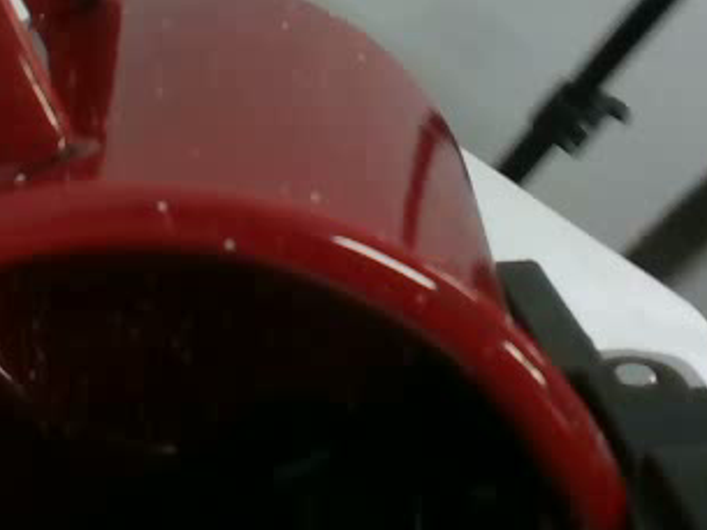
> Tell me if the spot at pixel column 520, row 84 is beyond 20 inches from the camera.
yep
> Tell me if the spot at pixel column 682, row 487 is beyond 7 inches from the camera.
nope
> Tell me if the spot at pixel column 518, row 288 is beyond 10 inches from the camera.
nope
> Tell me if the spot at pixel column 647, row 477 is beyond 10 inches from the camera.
nope
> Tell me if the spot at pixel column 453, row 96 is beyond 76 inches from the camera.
nope
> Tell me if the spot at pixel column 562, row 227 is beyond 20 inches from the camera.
yep
